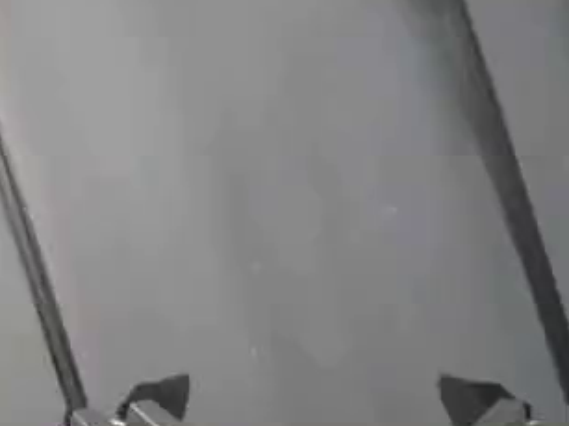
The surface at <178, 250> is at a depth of 1.5 m.
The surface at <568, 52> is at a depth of 1.6 m.
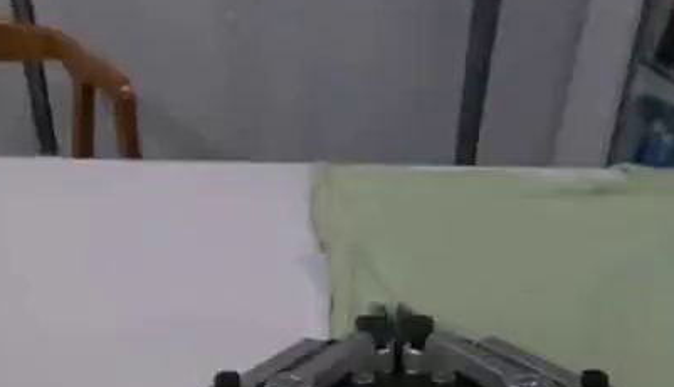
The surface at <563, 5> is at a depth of 1.5 m.
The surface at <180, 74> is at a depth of 1.5 m.
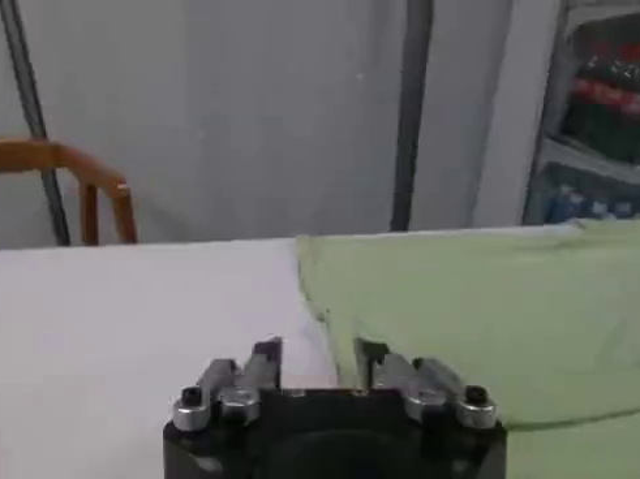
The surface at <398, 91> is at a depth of 1.5 m.
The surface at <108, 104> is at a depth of 1.3 m.
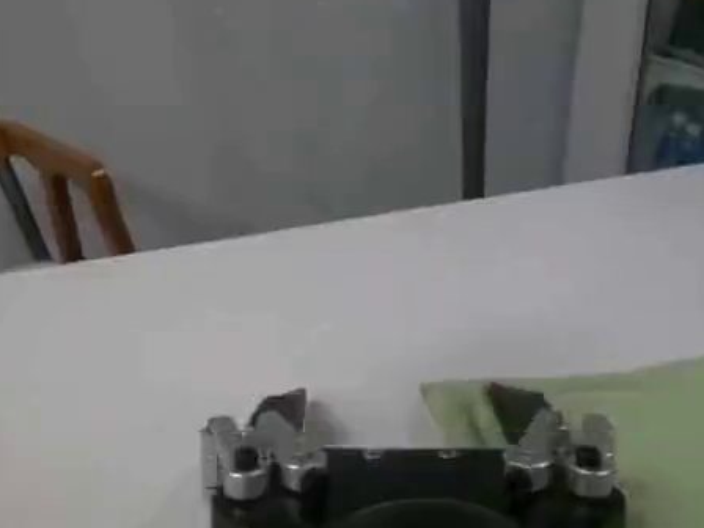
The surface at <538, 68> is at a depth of 1.4 m.
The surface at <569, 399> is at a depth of 0.2 m.
